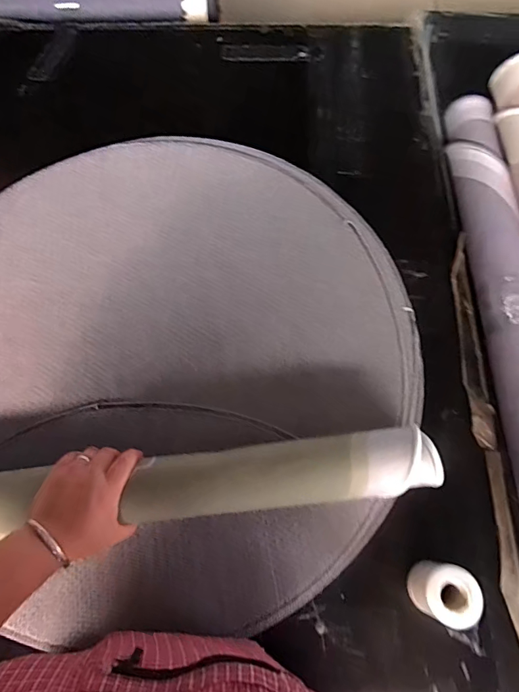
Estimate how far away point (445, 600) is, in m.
0.469
